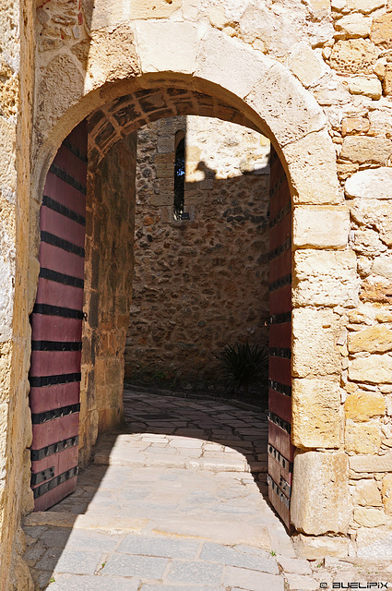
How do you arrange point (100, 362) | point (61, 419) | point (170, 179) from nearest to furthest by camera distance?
point (61, 419), point (100, 362), point (170, 179)

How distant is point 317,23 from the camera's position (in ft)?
9.14

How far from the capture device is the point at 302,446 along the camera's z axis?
2.62 metres

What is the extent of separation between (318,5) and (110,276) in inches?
112

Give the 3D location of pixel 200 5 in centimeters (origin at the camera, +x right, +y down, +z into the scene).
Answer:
(3, -167, 282)

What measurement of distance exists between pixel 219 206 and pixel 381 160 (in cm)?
530

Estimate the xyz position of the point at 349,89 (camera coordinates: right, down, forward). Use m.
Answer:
(0.87, -1.17, 2.78)

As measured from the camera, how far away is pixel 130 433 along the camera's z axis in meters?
4.90

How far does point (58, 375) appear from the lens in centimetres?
311

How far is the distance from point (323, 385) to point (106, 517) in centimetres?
143

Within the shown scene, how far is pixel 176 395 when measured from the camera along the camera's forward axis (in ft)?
24.8

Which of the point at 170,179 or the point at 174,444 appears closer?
the point at 174,444

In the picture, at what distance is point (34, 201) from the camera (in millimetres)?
2807

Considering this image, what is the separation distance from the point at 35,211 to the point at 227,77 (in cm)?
135

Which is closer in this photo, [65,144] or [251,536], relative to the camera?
[251,536]

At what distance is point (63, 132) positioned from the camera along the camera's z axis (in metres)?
2.97

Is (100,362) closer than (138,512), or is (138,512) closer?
(138,512)

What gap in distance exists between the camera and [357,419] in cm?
266

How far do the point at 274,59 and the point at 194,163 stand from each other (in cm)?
534

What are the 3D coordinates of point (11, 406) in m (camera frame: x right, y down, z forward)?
(-0.67, 0.40, 1.77)

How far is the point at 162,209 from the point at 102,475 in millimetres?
5298

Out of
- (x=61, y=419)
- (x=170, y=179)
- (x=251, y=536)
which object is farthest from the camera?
(x=170, y=179)

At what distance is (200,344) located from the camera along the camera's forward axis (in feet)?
26.0
